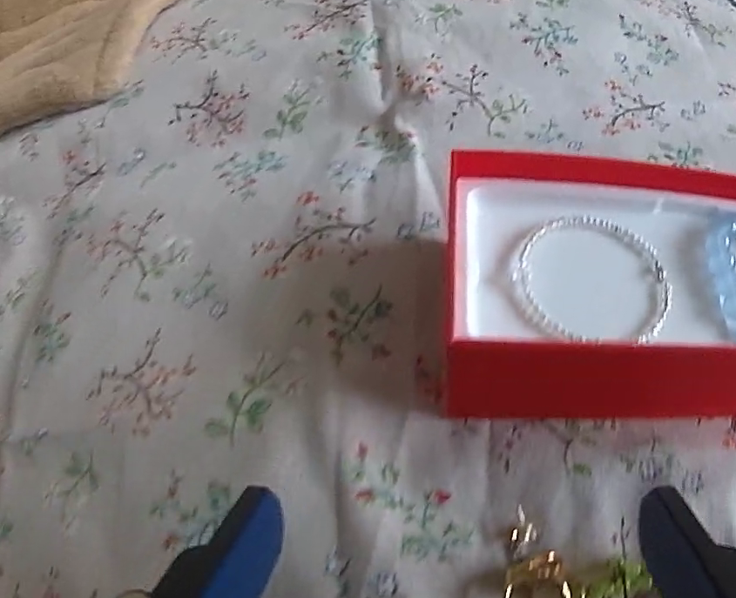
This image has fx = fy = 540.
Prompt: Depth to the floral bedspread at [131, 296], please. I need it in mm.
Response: About 256 mm.

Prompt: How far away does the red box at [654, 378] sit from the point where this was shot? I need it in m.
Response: About 0.161 m.

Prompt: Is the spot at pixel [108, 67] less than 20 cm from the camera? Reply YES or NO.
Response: NO.

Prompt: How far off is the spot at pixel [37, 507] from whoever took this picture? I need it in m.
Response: About 0.199 m.

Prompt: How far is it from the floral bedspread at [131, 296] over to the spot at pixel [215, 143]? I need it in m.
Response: About 0.127 m.

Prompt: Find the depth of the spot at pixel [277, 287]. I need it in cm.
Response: About 24.1 cm.

